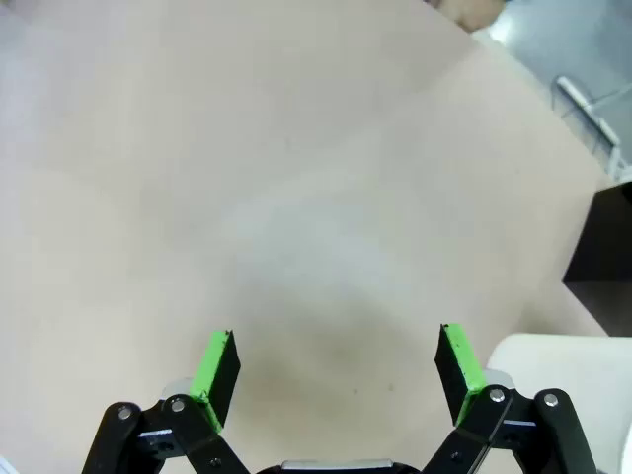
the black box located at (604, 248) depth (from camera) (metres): 0.243
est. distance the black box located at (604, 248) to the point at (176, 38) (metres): 0.415
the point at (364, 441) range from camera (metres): 0.244
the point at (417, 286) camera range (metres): 0.260
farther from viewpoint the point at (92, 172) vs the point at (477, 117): point at (477, 117)
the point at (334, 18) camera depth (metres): 0.274
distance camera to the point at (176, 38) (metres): 0.256
